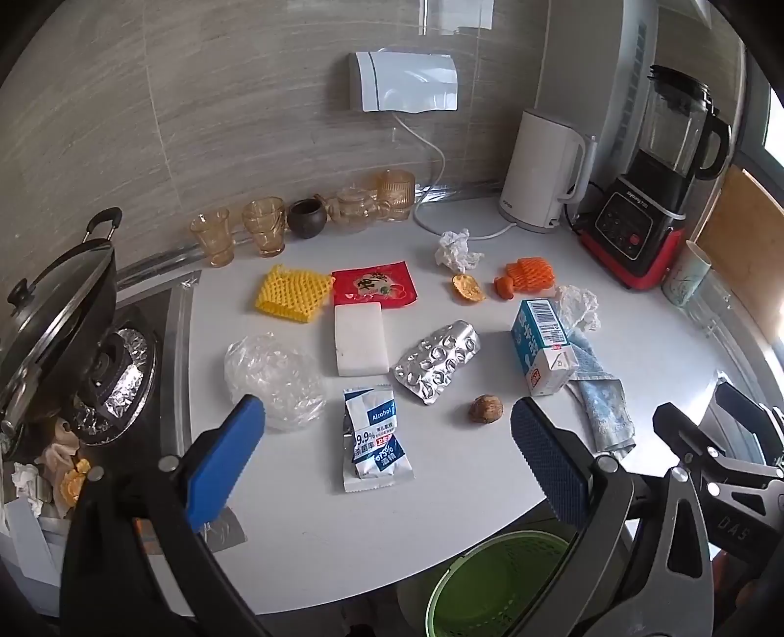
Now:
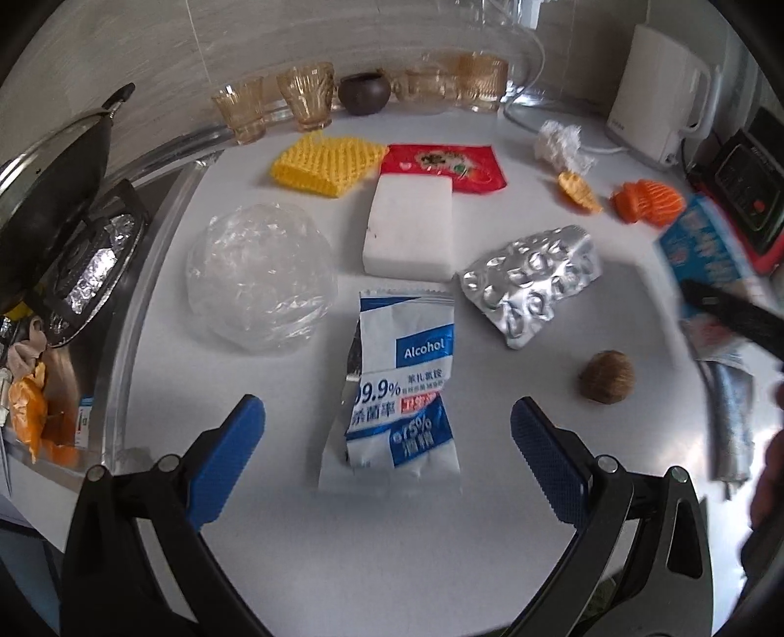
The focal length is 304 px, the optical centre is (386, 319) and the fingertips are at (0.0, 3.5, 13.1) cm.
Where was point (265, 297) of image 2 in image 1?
[288, 400]
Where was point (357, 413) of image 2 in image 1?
[357, 450]
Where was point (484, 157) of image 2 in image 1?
[400, 273]
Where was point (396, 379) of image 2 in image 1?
[372, 431]
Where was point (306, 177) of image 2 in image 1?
[283, 309]
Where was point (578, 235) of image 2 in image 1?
[463, 328]
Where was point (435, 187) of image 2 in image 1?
[371, 312]
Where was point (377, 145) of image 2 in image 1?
[326, 277]
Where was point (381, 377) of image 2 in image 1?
[364, 431]
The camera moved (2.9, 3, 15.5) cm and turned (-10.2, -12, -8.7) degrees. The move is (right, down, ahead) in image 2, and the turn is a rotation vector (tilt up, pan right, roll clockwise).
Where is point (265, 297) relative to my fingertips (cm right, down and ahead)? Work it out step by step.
Same point in image 1: (288, 400)
Lens distortion: small
Without the rotation = (288, 400) rotated by (10.2, 12, 8.7) degrees = (350, 332)
Parallax in x = 350 − 265 = 85 px
Pixels from centre = 350 − 386 = -36 px
Depth = (focal length × move right − pixels from centre × move ahead) ÷ parallax = (304 × 2.9 − (-36) × 15.5) ÷ 85 = (881.6 − (-558)) ÷ 85 = 1439.6 ÷ 85 = 16.9 cm
Right of the camera ≈ -7.2 cm
Down from the camera ≈ -1.3 cm
From the fingertips = (right, down, depth) − fingertips = (-7.2, -1.3, 16.9) − (0.0, 3.5, 13.1) = (-7.2, -4.8, 3.8) cm
Would closing now pinch that exact spot? no
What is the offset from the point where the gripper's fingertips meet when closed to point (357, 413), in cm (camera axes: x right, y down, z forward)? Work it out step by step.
Same point in image 1: (357, 450)
Lens distortion: too large to triangulate
Depth ≈ 13.8 cm
Right of the camera ≈ -1.4 cm
Down from the camera ≈ 4.4 cm
From the fingertips = (right, down, depth) − fingertips = (-1.4, 4.4, 13.8) − (0.0, 3.5, 13.1) = (-1.4, 0.9, 0.7) cm
Would closing now pinch that exact spot? maybe
